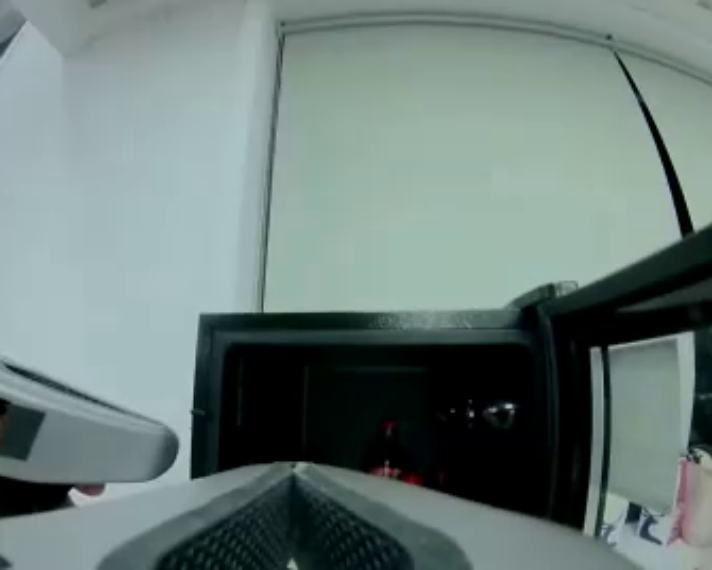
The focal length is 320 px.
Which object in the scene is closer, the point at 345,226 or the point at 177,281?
the point at 177,281

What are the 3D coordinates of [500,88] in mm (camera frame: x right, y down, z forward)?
(625, -808, 1215)

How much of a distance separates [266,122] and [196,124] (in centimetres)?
25.7

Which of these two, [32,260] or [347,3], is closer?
[32,260]

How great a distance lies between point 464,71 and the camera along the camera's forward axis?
1227 mm

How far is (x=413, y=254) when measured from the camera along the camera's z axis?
1044 millimetres

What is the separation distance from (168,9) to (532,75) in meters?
1.726

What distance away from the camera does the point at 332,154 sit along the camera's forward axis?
111.5cm

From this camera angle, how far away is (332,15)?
126.3 centimetres

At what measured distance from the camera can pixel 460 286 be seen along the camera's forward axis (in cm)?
102.8

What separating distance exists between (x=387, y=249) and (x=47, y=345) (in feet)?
4.002

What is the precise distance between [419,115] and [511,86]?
0.466 meters

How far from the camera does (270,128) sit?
111.4 cm

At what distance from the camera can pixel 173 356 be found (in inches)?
30.97

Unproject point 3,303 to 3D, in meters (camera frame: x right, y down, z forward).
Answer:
(-1.376, 0.060, 0.802)

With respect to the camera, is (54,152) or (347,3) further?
(347,3)

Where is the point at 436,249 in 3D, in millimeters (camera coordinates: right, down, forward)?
(262, -113, 1050)

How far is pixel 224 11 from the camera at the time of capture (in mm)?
1121

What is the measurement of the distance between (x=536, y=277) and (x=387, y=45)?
44.13 inches

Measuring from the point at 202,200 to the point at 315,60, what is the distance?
83.6cm

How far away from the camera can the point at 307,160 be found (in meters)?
1.107
